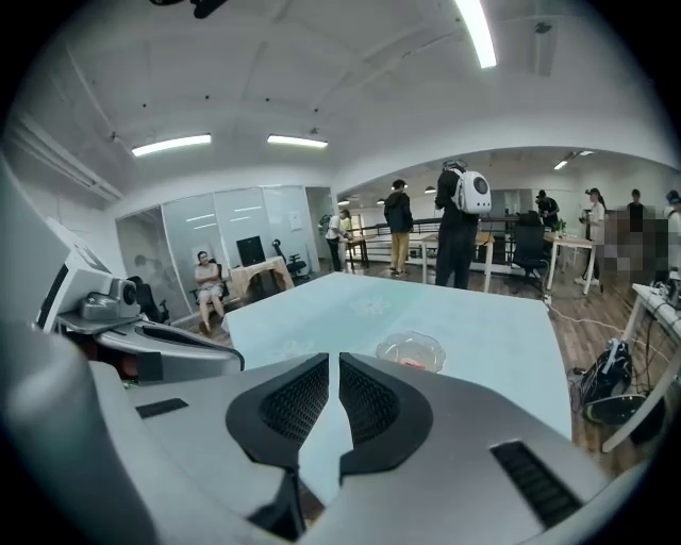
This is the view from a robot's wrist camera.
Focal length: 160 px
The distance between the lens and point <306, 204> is 3.76 meters.
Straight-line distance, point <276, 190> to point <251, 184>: 0.55 meters.
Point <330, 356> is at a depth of 0.40 meters.
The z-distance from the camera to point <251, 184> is 2.86 meters.
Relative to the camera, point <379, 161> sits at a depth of 3.10 meters.
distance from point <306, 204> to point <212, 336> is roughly 3.36 meters
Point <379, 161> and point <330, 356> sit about 3.89 meters from each other.
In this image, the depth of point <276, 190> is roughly 3.22 meters.
